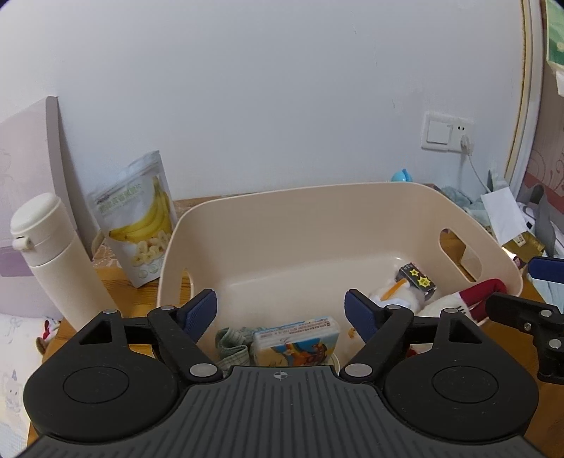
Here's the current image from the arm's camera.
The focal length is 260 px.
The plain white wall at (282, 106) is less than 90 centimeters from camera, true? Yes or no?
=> Yes
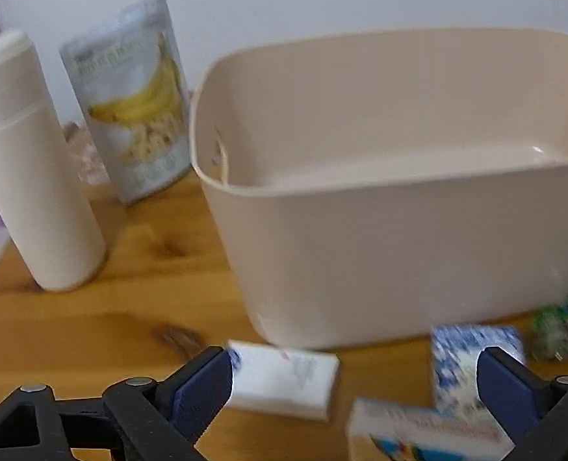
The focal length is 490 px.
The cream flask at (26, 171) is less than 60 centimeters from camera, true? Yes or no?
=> Yes
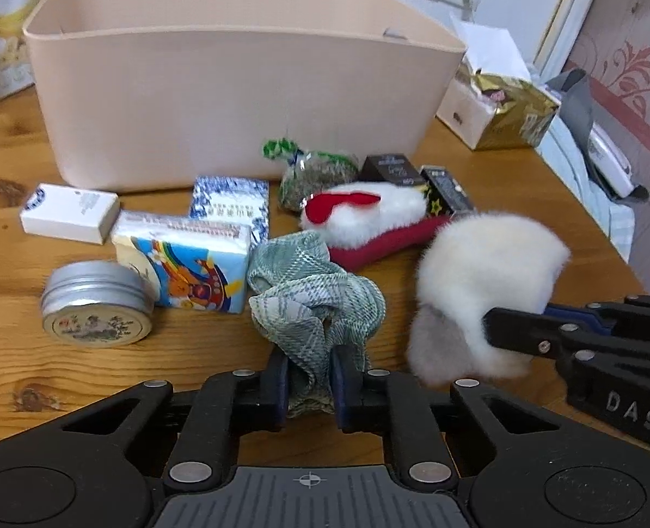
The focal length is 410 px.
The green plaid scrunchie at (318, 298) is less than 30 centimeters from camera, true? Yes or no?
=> Yes
